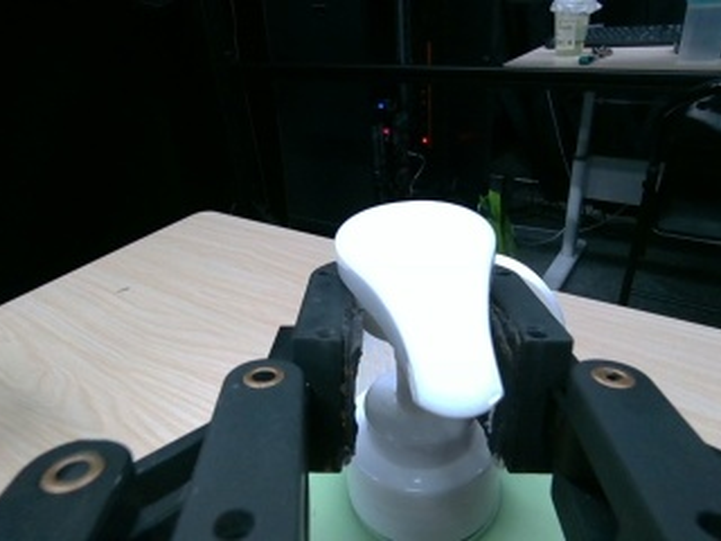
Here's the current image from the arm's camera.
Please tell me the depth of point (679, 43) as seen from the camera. 109.9 centimetres
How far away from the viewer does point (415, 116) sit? 210.7 centimetres
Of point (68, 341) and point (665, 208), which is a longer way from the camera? point (665, 208)
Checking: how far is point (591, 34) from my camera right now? 134.2 centimetres
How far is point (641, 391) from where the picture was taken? 6.6 centimetres
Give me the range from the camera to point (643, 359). 41.4 centimetres
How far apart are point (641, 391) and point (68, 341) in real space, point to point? 56.7 centimetres
